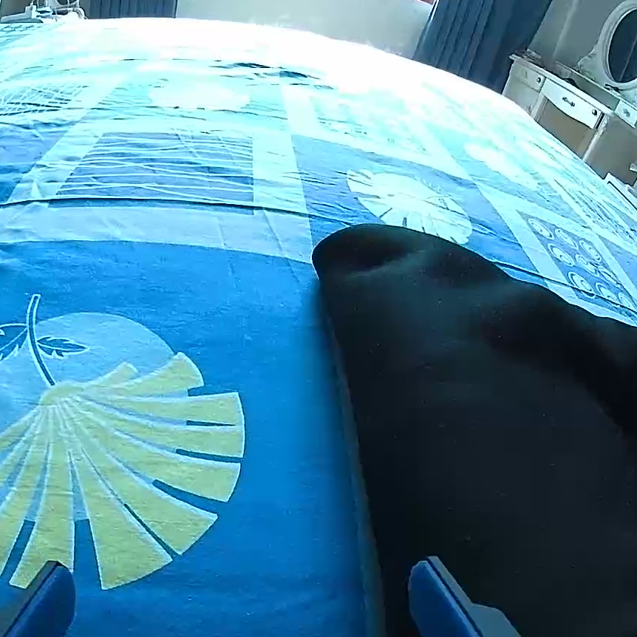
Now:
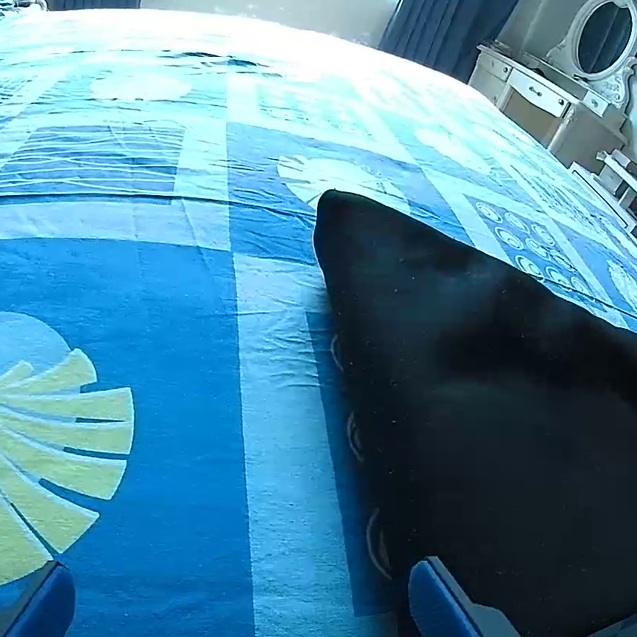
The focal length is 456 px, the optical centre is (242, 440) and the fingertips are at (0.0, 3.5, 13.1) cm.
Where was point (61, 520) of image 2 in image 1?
[178, 521]
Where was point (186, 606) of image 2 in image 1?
[304, 603]
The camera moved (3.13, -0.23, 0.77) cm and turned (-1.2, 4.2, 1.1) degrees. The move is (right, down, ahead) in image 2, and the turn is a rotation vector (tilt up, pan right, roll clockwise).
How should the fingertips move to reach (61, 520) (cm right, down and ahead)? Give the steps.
Match in image 1: (178, 521)
Lens distortion: too large to triangulate
Depth by eye ≈ 15.6 cm
Right of the camera ≈ -6.6 cm
Down from the camera ≈ 2.9 cm
From the fingertips = (right, down, depth) - fingertips = (-6.6, 2.9, 15.6) - (0.0, 3.5, 13.1) = (-6.6, -0.6, 2.5) cm
Between the fingers? no
